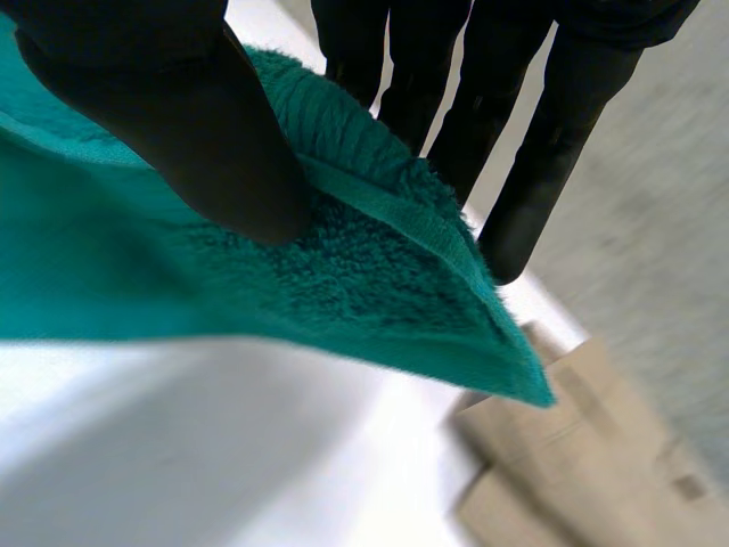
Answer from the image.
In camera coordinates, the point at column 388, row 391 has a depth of 30 centimetres.
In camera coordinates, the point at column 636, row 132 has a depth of 54 centimetres.
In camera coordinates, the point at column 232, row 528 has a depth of 18 centimetres.
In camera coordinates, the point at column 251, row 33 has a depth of 57 centimetres.
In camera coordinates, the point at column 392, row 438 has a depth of 27 centimetres.
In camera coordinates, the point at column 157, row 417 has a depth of 19 centimetres.
